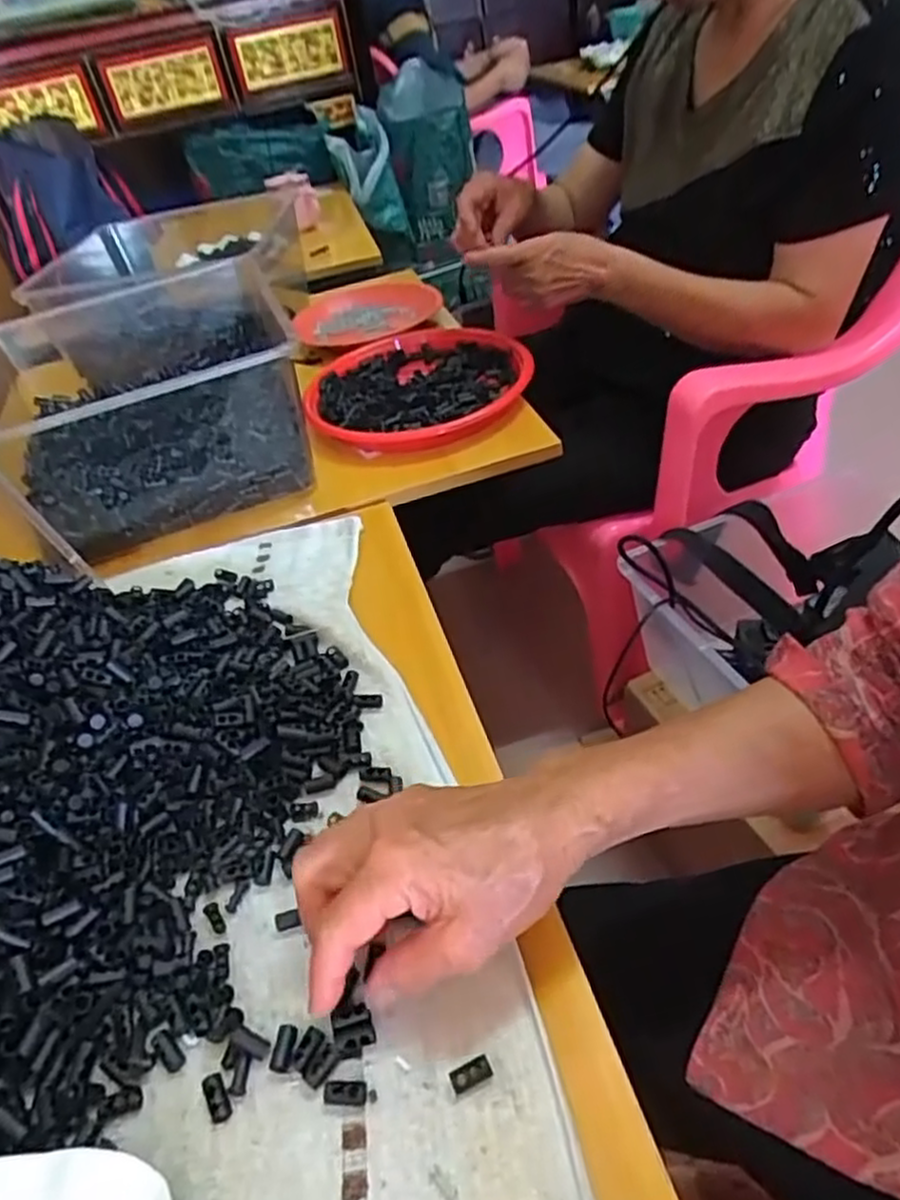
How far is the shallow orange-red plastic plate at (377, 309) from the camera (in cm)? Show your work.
Edges: (294, 331), (441, 294)
Real size: about 21.2 cm
Size in the image = sqrt((441 - 294)^2 + (331 - 294)^2) = 152 px
Focal length: about 750 px
Depth = focal length * real size / size in the image = 750 * 21.2 / 152 = 104.6 cm
